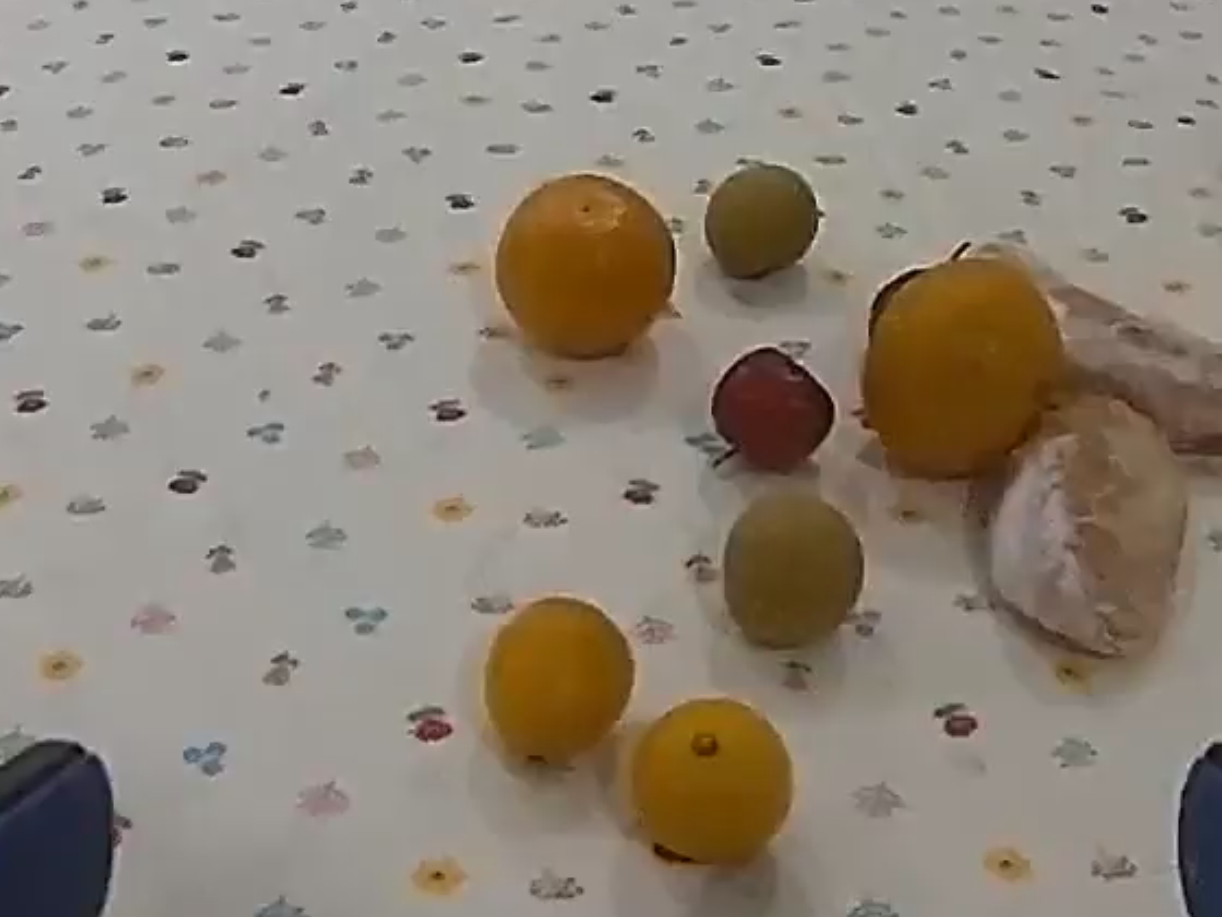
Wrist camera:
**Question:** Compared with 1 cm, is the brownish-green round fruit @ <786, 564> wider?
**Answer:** Yes

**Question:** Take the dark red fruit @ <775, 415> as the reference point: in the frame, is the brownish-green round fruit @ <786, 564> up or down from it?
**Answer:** Down

